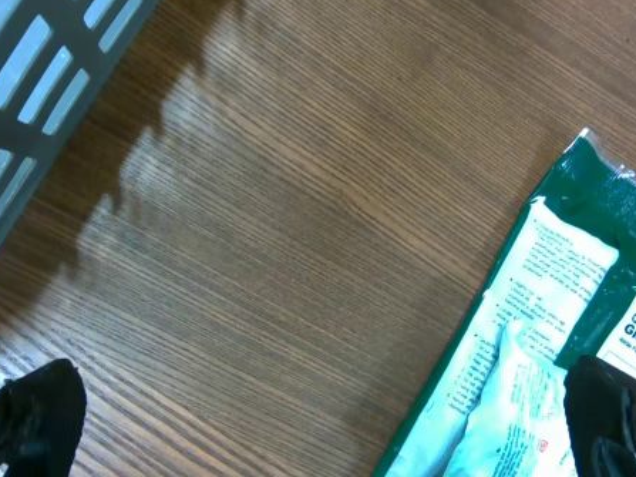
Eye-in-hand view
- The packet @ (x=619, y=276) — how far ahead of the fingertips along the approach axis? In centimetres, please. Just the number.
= 13.3
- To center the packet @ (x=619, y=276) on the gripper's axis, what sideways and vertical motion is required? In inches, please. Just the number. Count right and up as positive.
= (+6.1, -2.4)
